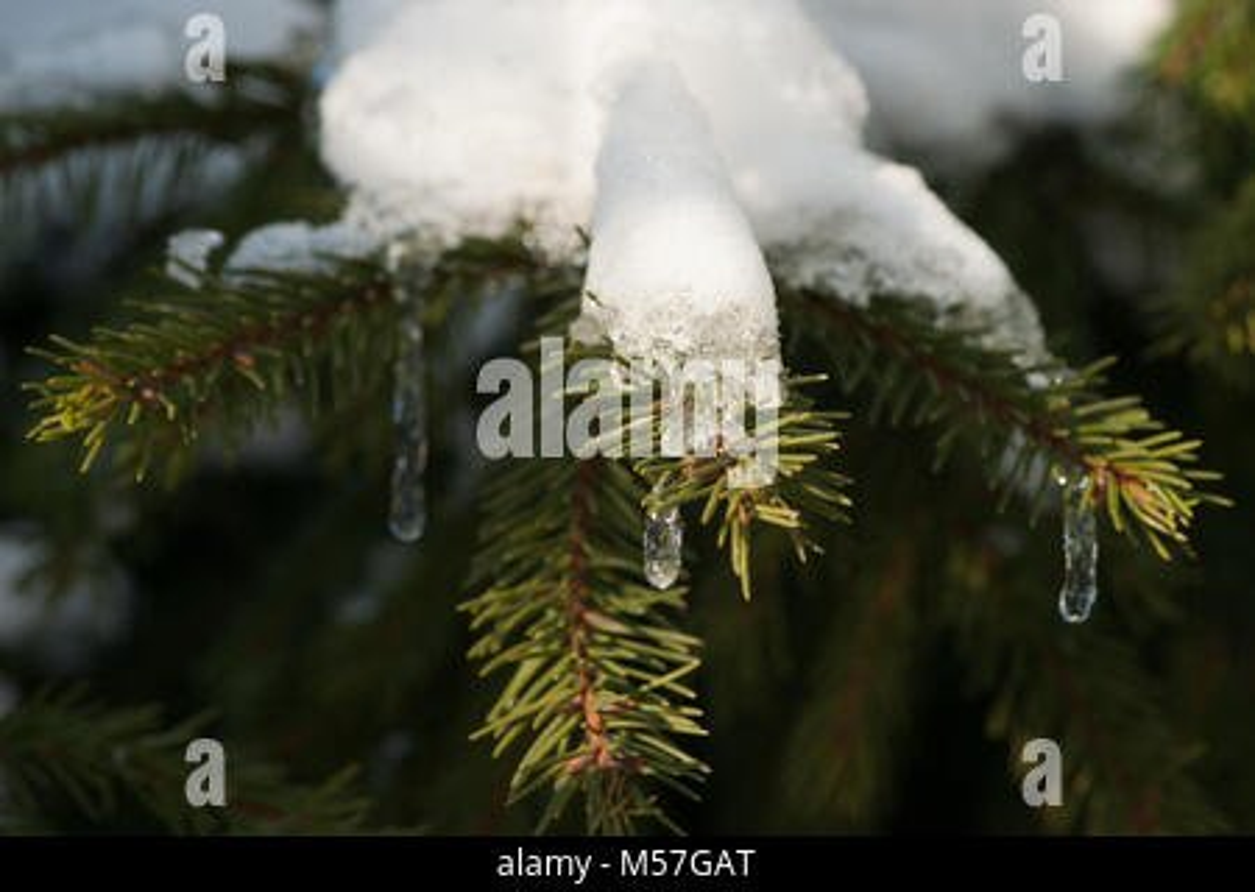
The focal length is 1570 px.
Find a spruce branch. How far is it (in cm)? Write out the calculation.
Position in the image: (1013, 413)
Endpoints: (785, 296), (1225, 503)
Size in the image = √((1225 - 785)² + (503 - 296)²) = 486 px
Real size ≈ 9.6 cm
Distance = focal length × real size / size in the image = 1570 × 9.6 / 486 = 31.0 cm
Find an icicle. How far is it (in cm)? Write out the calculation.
Position in the image: (408, 402)
Endpoints: (402, 246), (408, 539)
Size in the image = √((408 - 402)² + (539 - 246)²) = 293 px
Real size ≈ 6.5 cm
Distance = focal length × real size / size in the image = 1570 × 6.5 / 293 = 34.8 cm
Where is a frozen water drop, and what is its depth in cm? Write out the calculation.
Position in the image: (1077, 550)
Endpoints: (1077, 469), (1080, 620)
Size in the image = √((1080 - 1077)² + (620 - 469)²) = 151 px
Real size ≈ 3.0 cm
Distance = focal length × real size / size in the image = 1570 × 3.0 / 151 = 31.2 cm
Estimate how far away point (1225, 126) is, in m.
0.438
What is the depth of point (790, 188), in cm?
32.3
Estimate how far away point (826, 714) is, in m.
0.427
